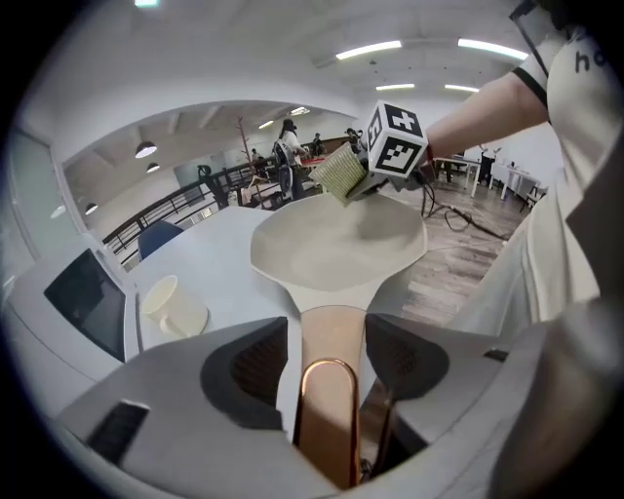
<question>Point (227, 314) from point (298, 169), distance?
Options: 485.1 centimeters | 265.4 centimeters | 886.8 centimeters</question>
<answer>265.4 centimeters</answer>
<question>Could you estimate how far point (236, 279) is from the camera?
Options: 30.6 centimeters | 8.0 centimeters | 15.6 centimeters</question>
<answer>30.6 centimeters</answer>
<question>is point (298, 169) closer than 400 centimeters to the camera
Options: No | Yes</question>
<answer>Yes</answer>
